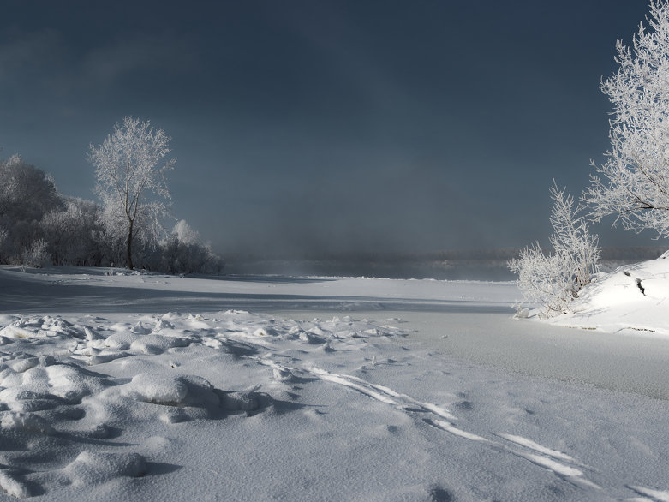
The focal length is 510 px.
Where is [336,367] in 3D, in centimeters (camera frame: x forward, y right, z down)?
(311, 1, 72)

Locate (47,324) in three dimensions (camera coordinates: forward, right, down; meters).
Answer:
(4.48, -2.57, 0.66)

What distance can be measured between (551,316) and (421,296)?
5654 millimetres

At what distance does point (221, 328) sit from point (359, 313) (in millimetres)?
3193

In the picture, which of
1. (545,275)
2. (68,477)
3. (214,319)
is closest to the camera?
(68,477)

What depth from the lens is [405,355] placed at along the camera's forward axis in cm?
365

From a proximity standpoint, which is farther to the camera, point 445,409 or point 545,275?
point 545,275

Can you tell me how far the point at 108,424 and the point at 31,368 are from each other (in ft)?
2.90

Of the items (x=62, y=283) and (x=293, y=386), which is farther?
(x=62, y=283)

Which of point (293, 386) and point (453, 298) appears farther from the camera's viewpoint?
point (453, 298)

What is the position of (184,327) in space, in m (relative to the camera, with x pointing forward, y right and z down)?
(4.69, -1.40, 0.72)

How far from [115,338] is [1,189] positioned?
78.3 ft

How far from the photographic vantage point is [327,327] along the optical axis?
5222mm

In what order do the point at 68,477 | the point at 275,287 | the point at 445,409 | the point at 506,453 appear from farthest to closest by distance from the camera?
the point at 275,287 → the point at 445,409 → the point at 506,453 → the point at 68,477

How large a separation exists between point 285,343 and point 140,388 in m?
2.06

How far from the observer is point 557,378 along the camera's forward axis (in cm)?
303

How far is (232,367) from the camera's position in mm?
2927

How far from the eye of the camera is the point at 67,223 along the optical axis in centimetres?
2323

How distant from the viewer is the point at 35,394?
1.99 m

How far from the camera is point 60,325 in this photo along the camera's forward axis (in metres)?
4.37

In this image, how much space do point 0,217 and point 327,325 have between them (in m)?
22.7

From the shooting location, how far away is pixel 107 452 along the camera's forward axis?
1.53 metres

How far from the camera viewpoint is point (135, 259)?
989 inches
